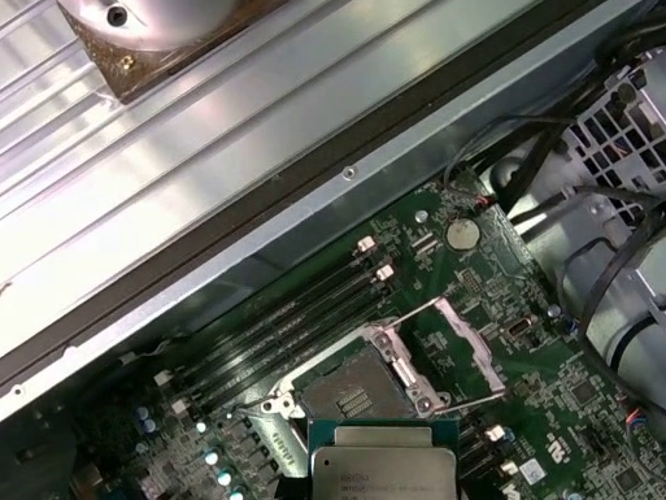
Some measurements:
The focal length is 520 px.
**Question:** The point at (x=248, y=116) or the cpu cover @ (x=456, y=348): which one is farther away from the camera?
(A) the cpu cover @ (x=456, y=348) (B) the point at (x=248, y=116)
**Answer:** (B)

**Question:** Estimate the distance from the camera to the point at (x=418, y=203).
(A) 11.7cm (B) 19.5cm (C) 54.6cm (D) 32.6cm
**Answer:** (D)

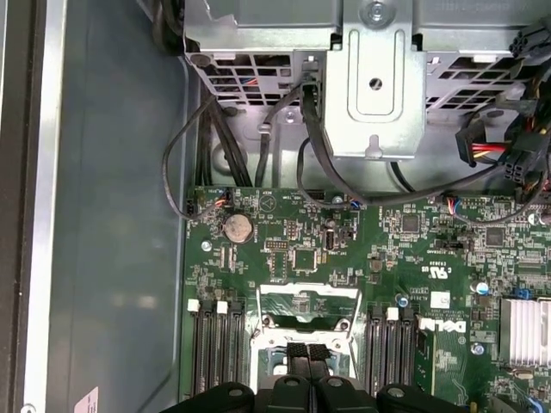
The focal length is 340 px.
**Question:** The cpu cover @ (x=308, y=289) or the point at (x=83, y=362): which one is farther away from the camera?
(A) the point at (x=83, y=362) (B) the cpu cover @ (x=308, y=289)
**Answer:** (B)

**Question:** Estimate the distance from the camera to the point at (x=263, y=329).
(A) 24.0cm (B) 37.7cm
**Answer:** (A)

